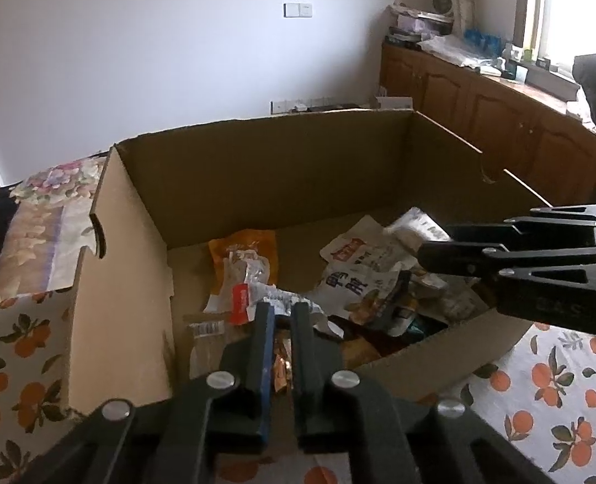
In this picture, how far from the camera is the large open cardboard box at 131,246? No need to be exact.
That's 23 centimetres.
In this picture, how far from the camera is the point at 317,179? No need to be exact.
That's 34 centimetres.
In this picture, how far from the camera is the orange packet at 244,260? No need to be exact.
That's 30 centimetres.
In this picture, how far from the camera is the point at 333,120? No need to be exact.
That's 30 centimetres.
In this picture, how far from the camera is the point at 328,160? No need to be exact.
That's 33 centimetres.
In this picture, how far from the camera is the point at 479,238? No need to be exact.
That's 19 centimetres.
